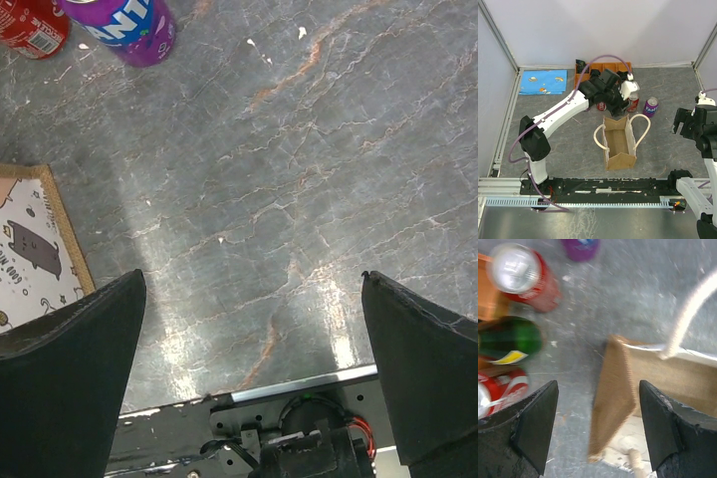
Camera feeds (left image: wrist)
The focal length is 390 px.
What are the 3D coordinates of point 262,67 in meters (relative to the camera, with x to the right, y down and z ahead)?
(0.022, -0.159, 0.359)

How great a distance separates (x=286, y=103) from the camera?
35.9cm

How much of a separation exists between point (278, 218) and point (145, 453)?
0.921 ft

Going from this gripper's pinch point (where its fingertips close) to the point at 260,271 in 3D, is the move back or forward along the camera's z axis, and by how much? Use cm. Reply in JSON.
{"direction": "forward", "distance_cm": 22.7}

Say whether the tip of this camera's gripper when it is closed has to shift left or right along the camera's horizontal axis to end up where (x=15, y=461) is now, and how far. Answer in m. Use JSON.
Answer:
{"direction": "left", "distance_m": 0.049}

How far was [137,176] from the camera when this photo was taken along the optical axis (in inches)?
15.05

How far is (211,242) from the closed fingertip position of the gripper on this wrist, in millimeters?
232

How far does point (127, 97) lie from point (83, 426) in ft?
1.108

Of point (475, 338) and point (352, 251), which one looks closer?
point (475, 338)

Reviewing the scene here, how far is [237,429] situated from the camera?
383 millimetres

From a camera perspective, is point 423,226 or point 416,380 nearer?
point 416,380

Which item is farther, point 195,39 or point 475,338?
point 195,39

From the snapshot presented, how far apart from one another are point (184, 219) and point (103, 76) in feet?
0.517

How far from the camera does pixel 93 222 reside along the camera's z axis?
1.285 ft

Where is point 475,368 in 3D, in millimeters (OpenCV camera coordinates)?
(42, 23, 67)

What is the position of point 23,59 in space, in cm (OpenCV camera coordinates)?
(-21.0, -17.5, 38.6)

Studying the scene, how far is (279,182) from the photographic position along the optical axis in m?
0.366

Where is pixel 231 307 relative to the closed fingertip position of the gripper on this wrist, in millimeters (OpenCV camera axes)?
(-12, 50, 233)

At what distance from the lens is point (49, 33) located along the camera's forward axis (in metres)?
0.348

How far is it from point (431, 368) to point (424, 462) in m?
0.026

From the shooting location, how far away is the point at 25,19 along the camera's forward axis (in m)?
0.319

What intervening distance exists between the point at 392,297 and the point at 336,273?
0.854 feet

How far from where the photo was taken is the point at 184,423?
0.399 meters

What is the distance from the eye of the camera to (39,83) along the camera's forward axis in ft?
1.266

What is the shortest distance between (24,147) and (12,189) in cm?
7.0
